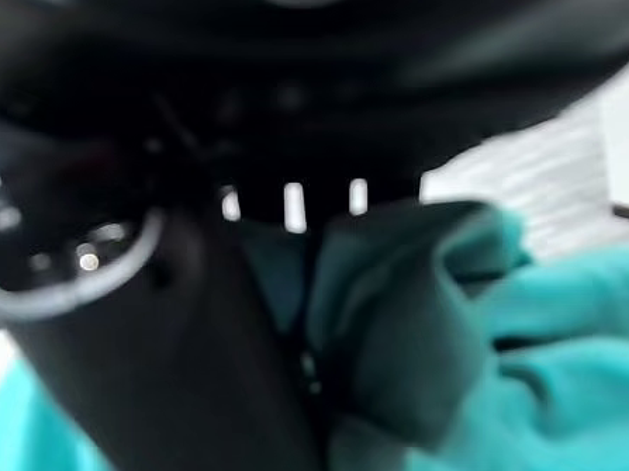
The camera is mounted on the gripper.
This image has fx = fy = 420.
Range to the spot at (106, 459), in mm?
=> Approx. 63 mm.
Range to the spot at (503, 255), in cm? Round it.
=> Approx. 9 cm.
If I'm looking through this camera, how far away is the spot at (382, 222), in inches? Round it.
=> Approx. 3 in.
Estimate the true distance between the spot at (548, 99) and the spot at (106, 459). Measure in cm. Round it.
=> Approx. 9 cm.
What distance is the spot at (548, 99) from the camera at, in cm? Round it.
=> Approx. 6 cm.
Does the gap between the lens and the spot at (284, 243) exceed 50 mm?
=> Yes.
